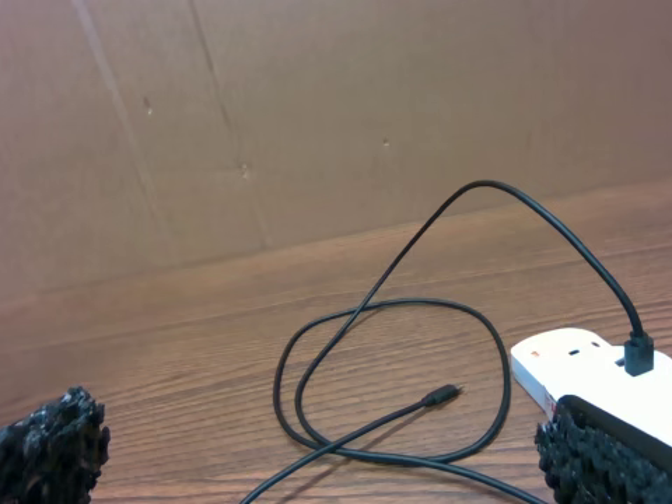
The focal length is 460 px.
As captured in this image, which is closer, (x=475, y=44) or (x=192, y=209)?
(x=475, y=44)

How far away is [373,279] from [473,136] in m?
0.230

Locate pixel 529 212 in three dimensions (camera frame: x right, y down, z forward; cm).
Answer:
(24.5, -5.0, 57.4)

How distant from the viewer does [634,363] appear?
0.240 metres

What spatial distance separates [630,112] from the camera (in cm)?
55.2

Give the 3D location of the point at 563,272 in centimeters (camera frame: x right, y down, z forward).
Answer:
(22.3, 2.0, 44.5)

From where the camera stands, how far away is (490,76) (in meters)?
0.545

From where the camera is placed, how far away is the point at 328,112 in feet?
1.886

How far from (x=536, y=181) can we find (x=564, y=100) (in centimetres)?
10.3

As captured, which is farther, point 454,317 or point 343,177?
point 343,177

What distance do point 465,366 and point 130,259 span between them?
0.527m

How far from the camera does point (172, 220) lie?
2.131 ft

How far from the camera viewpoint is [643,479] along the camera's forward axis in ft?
0.225

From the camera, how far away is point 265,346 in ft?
1.468

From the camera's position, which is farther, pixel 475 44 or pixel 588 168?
pixel 588 168

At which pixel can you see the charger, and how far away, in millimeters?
(639, 359), 238 millimeters

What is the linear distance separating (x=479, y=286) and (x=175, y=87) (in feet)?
1.447

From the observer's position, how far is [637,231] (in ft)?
1.575
